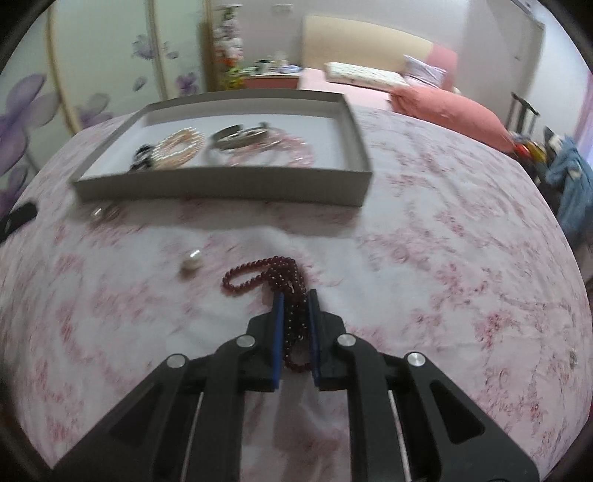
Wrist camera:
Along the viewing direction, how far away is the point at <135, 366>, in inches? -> 4 in
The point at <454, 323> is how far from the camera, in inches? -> 5 in
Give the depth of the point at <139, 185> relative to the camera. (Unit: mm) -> 165 mm
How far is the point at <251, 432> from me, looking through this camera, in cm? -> 8 cm
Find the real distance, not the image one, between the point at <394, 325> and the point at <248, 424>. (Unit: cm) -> 10 cm
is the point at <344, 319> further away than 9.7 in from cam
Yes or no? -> no
